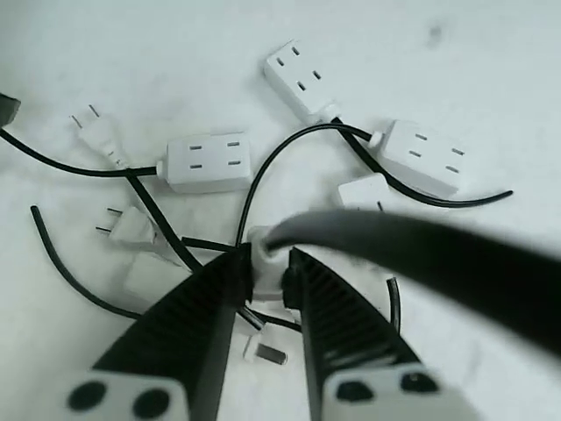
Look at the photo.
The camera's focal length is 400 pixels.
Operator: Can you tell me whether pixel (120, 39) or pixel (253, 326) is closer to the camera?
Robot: pixel (253, 326)
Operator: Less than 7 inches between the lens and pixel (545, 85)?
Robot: no
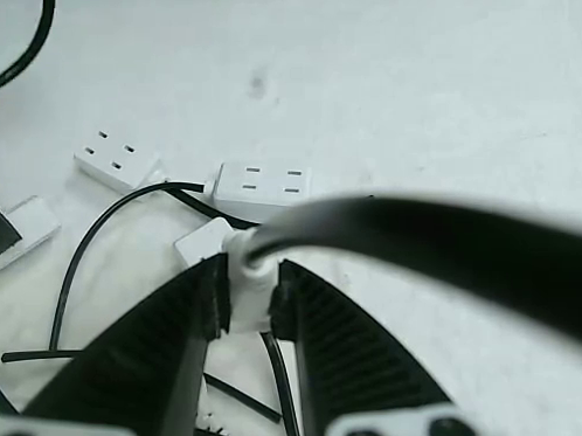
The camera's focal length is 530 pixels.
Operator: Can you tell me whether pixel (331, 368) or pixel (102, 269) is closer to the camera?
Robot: pixel (331, 368)
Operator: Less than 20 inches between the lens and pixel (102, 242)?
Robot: yes
